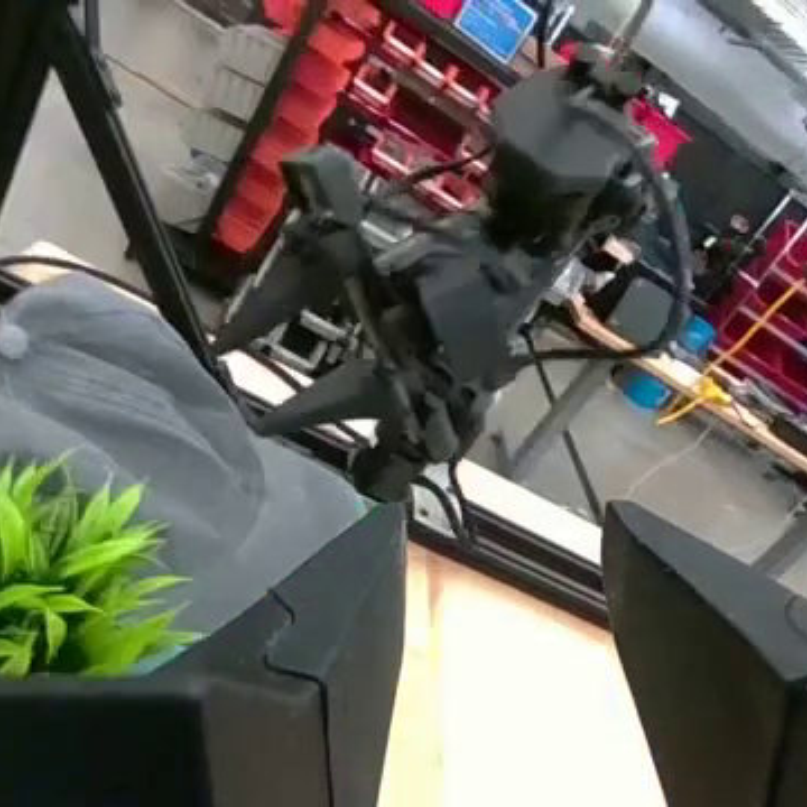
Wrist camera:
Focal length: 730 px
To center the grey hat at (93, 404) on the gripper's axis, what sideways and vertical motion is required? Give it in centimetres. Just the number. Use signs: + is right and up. -17.1, -6.3
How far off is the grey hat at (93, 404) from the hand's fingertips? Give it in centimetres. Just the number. 29.0
